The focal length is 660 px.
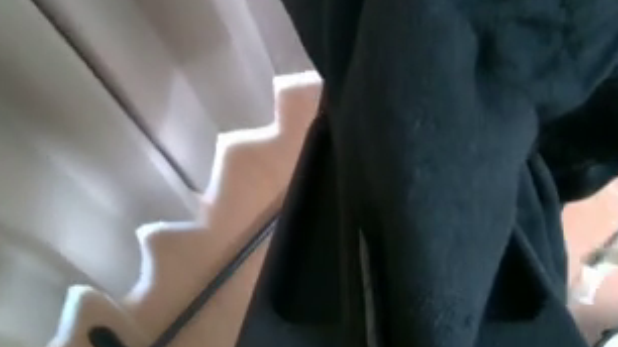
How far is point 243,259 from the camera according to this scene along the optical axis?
4.445ft

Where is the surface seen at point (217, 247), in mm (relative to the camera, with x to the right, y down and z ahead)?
(-190, 152, 1373)

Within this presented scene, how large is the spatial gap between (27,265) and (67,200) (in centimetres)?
13.8

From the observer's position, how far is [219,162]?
144.6cm

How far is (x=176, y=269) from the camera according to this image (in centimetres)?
136.8

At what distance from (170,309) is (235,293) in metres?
0.134

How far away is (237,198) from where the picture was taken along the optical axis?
1.411m

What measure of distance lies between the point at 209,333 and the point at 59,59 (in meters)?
0.675

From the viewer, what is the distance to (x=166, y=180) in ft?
3.947

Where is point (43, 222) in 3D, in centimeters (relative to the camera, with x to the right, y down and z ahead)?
(-38.8, 7.2, 97.3)

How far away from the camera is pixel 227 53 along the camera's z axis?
1.169 metres

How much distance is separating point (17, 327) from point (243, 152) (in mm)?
565

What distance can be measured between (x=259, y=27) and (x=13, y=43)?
52.4cm

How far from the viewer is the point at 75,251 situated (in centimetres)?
108.8

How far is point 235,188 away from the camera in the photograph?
1421mm

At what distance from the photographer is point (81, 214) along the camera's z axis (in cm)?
107.0

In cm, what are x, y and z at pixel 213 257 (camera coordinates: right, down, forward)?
(-19.7, 17.2, 136.6)
